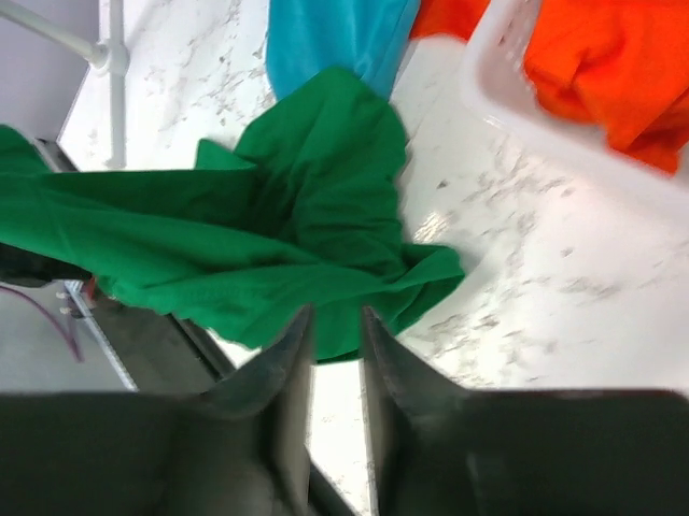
Seen from the camera, the cloth at pixel (281,225) lies at a depth of 44.1 cm.
Relative to my fingers, the cloth at pixel (281,225) is on my left.
